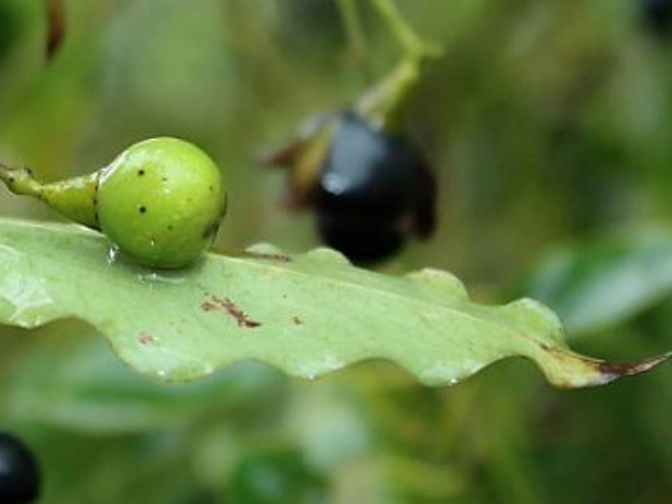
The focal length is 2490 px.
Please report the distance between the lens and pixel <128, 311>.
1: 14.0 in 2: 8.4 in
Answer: 2
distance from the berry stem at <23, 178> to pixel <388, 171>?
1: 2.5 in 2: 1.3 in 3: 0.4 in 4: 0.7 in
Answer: 1
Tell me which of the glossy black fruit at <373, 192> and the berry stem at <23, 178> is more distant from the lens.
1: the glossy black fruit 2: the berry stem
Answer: 1
